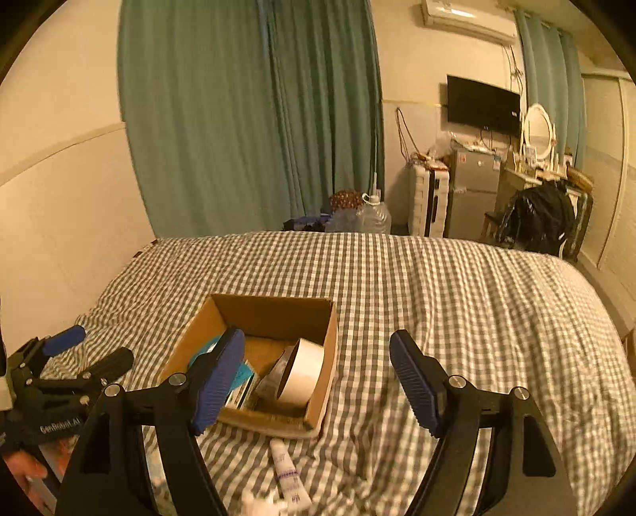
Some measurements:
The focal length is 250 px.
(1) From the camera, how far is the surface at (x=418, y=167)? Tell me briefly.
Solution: In camera coordinates, the surface at (x=418, y=167) has a depth of 62.5in.
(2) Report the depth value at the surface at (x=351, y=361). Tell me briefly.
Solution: Along the camera's viewing axis, the surface at (x=351, y=361) is 15.1in out.
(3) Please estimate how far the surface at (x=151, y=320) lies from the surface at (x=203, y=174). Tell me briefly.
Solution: The direct distance between the surface at (x=151, y=320) and the surface at (x=203, y=174) works out to 35.9in.
